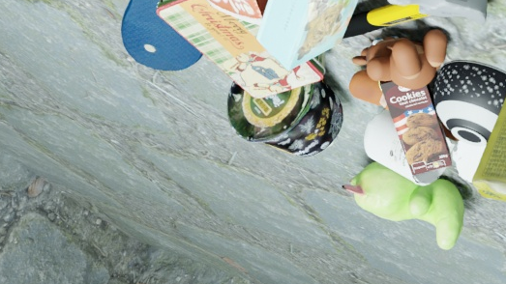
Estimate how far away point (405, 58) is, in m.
0.97
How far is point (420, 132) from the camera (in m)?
1.05
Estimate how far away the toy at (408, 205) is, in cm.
137.5
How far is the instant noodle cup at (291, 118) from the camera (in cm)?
120.0
